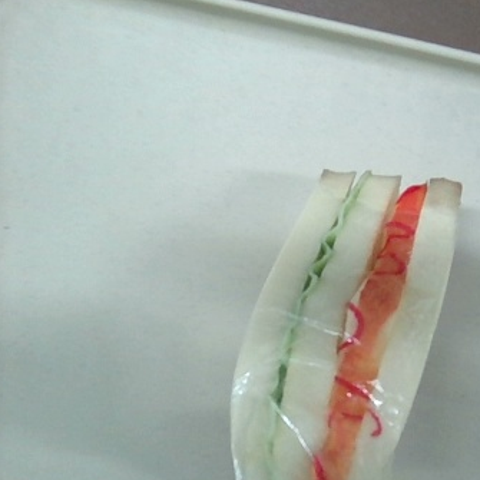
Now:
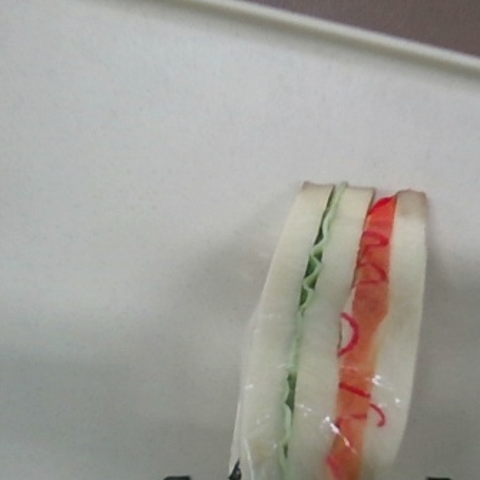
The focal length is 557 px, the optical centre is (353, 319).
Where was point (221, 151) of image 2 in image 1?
[288, 150]
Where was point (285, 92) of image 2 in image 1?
[348, 96]
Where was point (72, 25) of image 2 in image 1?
[154, 37]
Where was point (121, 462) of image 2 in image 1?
[189, 437]
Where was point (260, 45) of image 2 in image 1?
[325, 53]
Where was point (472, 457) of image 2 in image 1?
out of view
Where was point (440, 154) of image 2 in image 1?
out of view
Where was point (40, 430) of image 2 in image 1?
[116, 409]
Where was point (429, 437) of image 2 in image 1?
[473, 412]
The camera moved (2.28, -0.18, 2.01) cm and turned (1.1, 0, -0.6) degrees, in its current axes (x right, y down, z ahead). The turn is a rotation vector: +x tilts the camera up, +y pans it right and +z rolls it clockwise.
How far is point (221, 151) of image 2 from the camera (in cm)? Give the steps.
Same point in image 1: (288, 150)
Lens distortion: small
Corrected for the turn = (288, 150) rotated by (-1.1, 0, 0.6) degrees = (290, 161)
Parallax in x = 290 - 221 = 69 px
Pixels from centre = 290 - 353 = -63 px
Depth = (focal length * move right - pixels from centre * move ahead) / parallax = (557 * 2.28 - (-63) * 2.01) / 69 = (1269.96 - (-126.63)) / 69 = 1396.59 / 69 = 20.2 cm
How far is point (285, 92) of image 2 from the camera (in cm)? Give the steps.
Same point in image 1: (348, 96)
Lens distortion: small
Corrected for the turn = (348, 96) rotated by (-1.1, 0, 0.6) degrees = (350, 108)
Parallax in x = 350 - 285 = 65 px
Pixels from centre = 350 - 353 = -3 px
Depth = (focal length * move right - pixels from centre * move ahead) / parallax = (557 * 2.28 - (-3) * 2.01) / 65 = (1269.96 - (-6.03)) / 65 = 1275.99 / 65 = 19.6 cm
